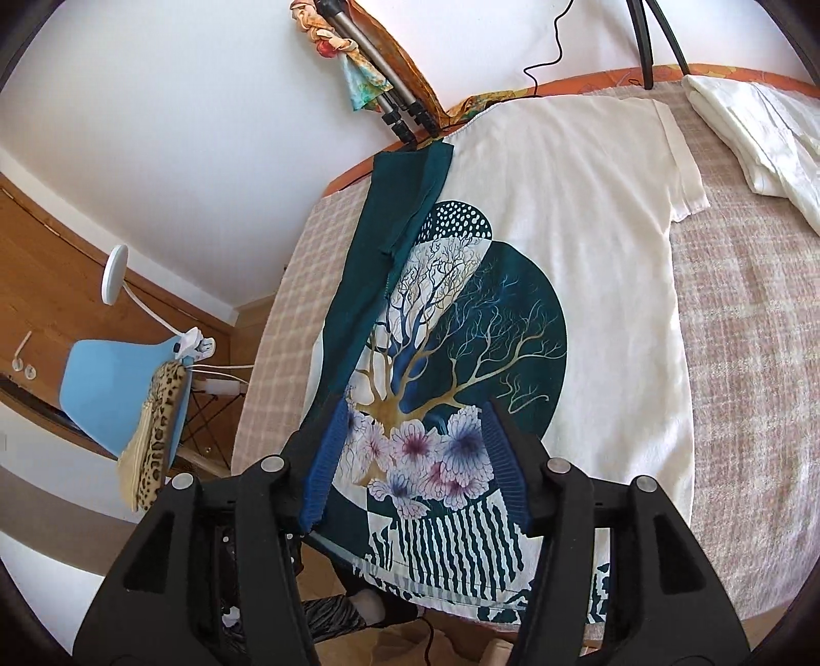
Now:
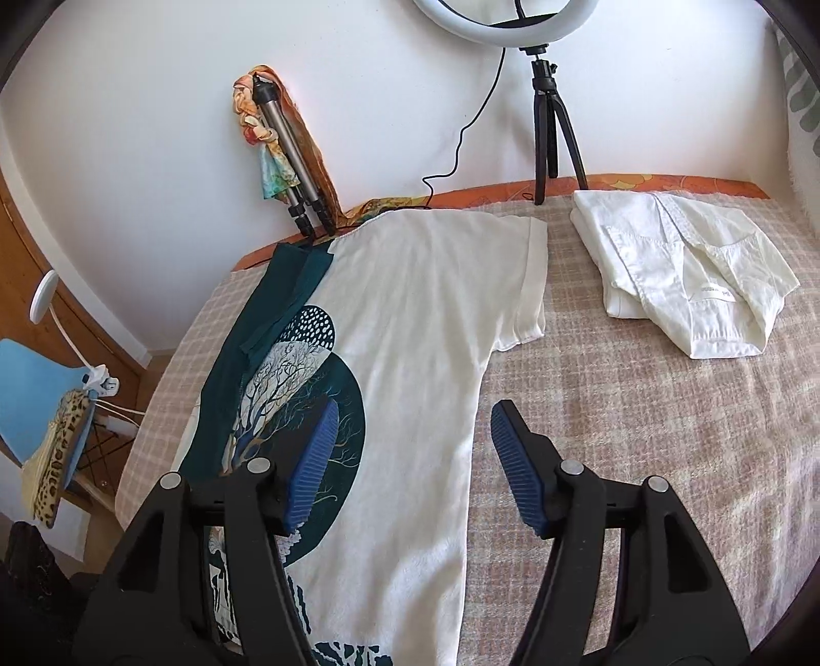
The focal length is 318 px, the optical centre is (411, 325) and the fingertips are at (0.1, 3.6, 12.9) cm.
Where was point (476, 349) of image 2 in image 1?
[655, 220]
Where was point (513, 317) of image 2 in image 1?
[677, 189]
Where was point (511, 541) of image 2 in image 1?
[727, 413]
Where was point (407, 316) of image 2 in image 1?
[568, 196]
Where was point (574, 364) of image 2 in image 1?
[740, 235]
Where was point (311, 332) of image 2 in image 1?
[458, 226]
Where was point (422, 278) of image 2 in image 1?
[567, 159]
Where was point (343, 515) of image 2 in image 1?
[559, 415]
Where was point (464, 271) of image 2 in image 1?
[608, 150]
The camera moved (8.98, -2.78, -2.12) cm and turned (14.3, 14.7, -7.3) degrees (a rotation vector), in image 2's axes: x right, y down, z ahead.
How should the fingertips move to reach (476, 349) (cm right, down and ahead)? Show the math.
Match in image 1: (655, 220)
Lens distortion: too large to triangulate
Depth by eye ≈ 26.9 cm
Right of the camera = (x - centre x) × depth / focal length = (476 - 411) × 26.9 / 318 = 5.5 cm
Down from the camera = (y - centre y) × depth / focal length = (349 - 325) × 26.9 / 318 = 2.0 cm
From the fingertips = (right, down, depth) - fingertips = (5.5, 2.0, 26.9) - (0.1, 3.6, 12.9) = (5.4, -1.6, 14.0) cm
Between the fingers? no
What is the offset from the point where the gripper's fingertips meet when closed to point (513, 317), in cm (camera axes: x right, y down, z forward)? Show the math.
Match in image 1: (677, 189)
Lens distortion: too large to triangulate
Depth by eye ≈ 27.5 cm
Right of the camera ≈ 9.1 cm
Down from the camera ≈ -0.7 cm
From the fingertips = (right, down, depth) - fingertips = (9.1, -0.7, 27.5) - (0.1, 3.6, 12.9) = (9.0, -4.3, 14.6) cm
Between the fingers? no
